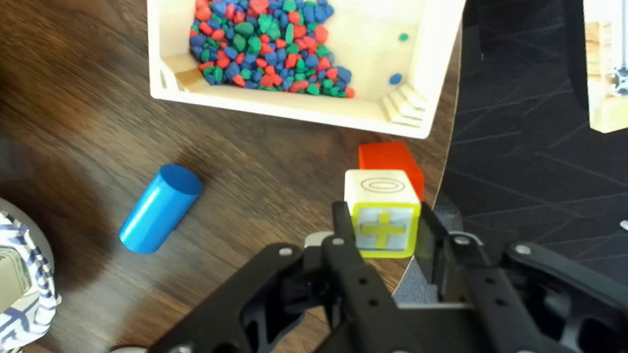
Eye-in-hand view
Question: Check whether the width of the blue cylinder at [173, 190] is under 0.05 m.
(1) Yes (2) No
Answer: (1) Yes

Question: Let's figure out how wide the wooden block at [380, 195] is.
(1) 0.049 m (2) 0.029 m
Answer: (2) 0.029 m

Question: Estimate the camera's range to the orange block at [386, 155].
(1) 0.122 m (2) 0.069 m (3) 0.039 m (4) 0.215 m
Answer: (4) 0.215 m

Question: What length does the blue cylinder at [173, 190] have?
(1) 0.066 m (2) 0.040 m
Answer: (1) 0.066 m

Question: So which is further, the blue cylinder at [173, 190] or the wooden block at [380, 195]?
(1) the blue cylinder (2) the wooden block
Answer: (1) the blue cylinder

